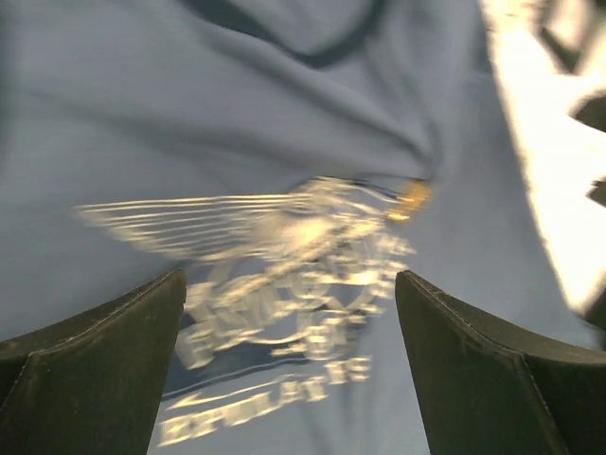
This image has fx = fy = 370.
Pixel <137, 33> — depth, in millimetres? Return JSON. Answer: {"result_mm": 177}
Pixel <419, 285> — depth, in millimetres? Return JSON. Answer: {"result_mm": 124}
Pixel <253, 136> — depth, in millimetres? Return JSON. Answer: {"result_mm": 212}
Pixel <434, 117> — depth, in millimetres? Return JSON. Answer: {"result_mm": 271}
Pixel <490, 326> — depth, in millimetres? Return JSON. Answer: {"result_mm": 88}
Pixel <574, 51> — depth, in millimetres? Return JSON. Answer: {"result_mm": 331}
